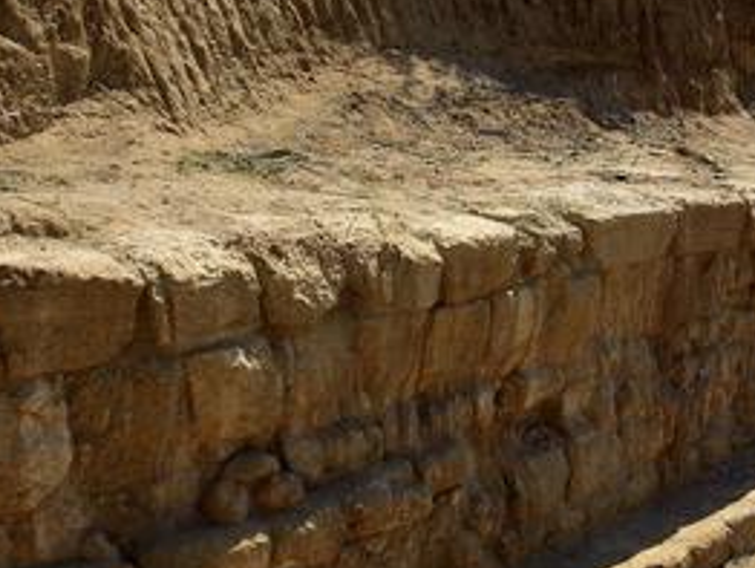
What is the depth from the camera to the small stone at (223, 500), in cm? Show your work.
Opposite edges: (202, 503), (249, 503)
True size across the line of sight ≈ 20.8 cm
Size in the image = 249 − 202 = 47 px
Focal length ≈ 1370 px
Depth = focal length × true size ÷ size in the image = 1370 × 20.8 ÷ 47 = 606.3 cm
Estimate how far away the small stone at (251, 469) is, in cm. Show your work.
Opposite edges: (222, 479), (276, 454)
True size across the line of sight ≈ 26.3 cm
Size in the image = √((276 − 222)² + (479 − 454)²) = 60 px
Depth = focal length × true size ÷ size in the image = 1370 × 26.3 ÷ 60 = 600.5 cm
